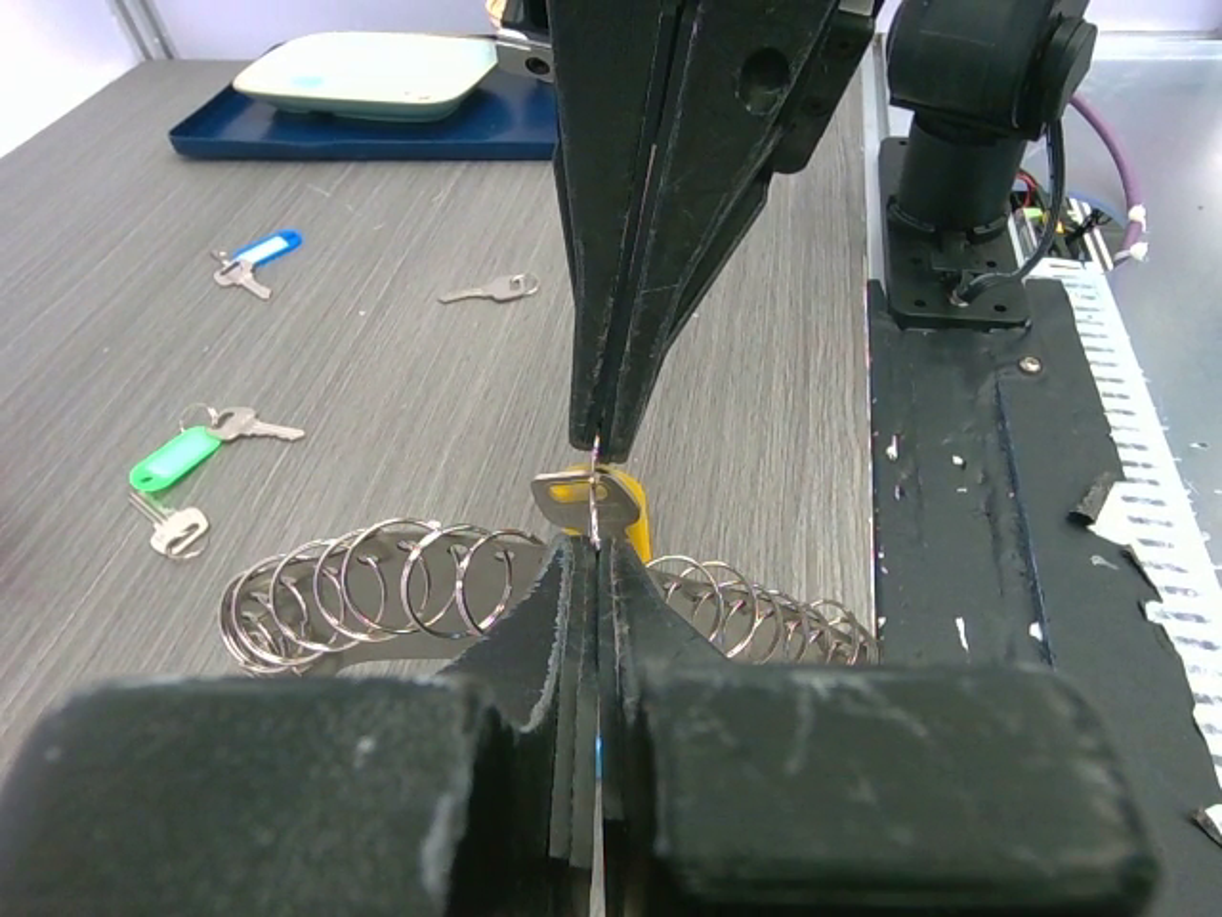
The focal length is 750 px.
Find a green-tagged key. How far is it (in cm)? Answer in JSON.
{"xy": [167, 467], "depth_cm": 36.2}
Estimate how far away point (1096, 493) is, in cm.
31.3
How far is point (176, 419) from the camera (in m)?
0.394
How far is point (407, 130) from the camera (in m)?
0.581
